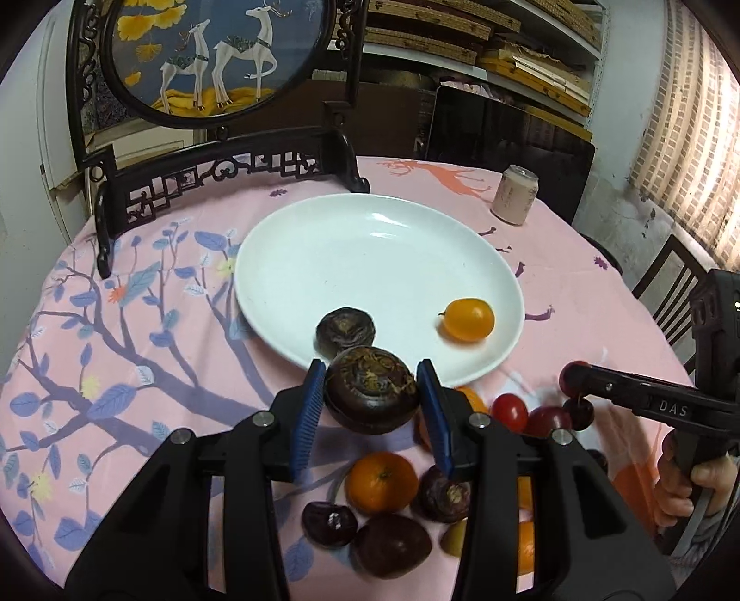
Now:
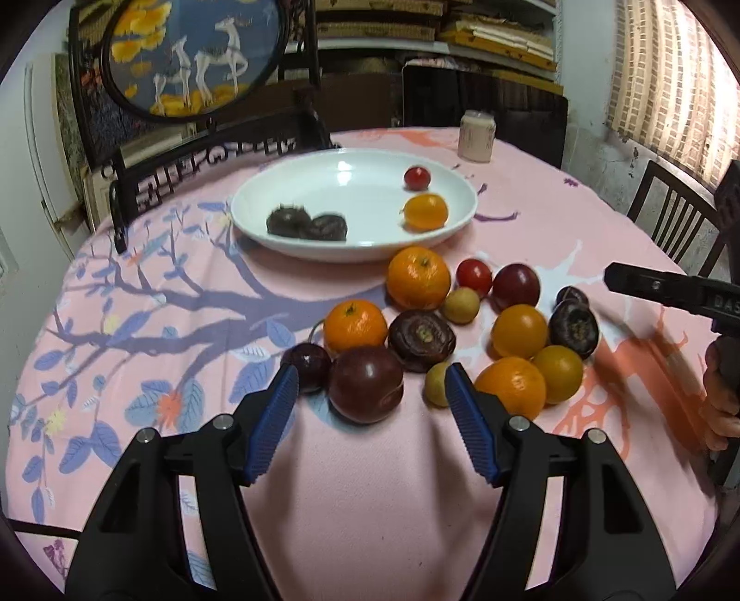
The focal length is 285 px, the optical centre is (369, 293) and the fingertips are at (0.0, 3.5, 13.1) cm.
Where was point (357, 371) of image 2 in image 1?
[387, 545]
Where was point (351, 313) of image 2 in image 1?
[384, 478]
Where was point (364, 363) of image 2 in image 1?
[395, 541]
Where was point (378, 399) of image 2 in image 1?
[404, 567]
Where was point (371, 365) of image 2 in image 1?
[402, 543]
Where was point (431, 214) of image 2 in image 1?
[475, 326]
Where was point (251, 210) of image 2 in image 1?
[259, 273]
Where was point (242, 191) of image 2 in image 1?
[250, 239]
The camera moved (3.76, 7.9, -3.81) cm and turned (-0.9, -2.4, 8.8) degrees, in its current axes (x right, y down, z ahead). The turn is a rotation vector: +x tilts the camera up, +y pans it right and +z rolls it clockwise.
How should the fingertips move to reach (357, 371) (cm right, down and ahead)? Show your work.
Match in image 1: (387, 545)
Lens distortion: too large to triangulate
Estimated depth ≈ 12.9 cm
Right of the camera = (x − centre x) × depth ÷ focal length = (357 − 369) × 12.9 ÷ 285 = -0.5 cm
Down from the camera = (y − centre y) × depth ÷ focal length = (371 − 293) × 12.9 ÷ 285 = 3.5 cm
From the fingertips = (right, down, depth) − fingertips = (-0.5, 3.5, 12.9) − (0.0, 3.5, 13.1) = (-0.5, 0.0, -0.2) cm
Would the fingertips close on that exact spot? yes
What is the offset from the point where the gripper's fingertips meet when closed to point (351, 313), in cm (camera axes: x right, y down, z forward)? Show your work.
Match in image 1: (384, 478)
Lens distortion: too large to triangulate
Estimated depth ≈ 16.3 cm
Right of the camera = (x − centre x) × depth ÷ focal length = (351 − 369) × 16.3 ÷ 285 = -1.0 cm
Down from the camera = (y − centre y) × depth ÷ focal length = (313 − 293) × 16.3 ÷ 285 = 1.1 cm
From the fingertips = (right, down, depth) − fingertips = (-1.0, 1.1, 16.3) − (0.0, 3.5, 13.1) = (-1.0, -2.4, 3.2) cm
Would the fingertips close on that exact spot? no
